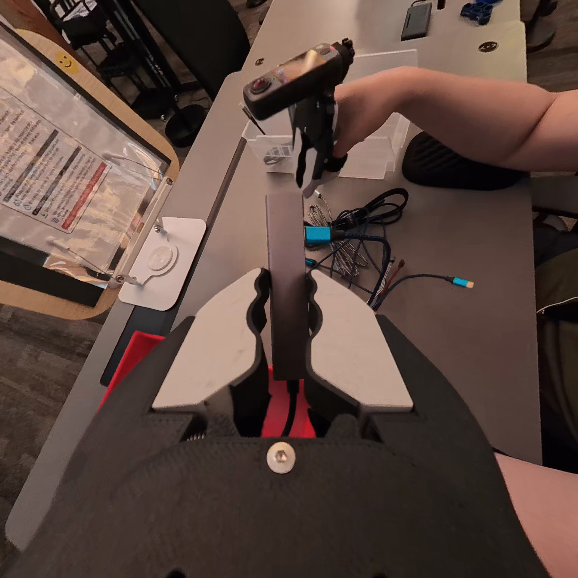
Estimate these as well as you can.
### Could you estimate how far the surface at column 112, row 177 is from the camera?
0.376 m

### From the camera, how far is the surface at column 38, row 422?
1.382 m

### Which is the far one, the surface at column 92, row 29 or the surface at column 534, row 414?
The surface at column 92, row 29

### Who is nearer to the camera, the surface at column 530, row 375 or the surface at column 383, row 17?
The surface at column 530, row 375

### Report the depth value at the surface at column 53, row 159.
0.325 m

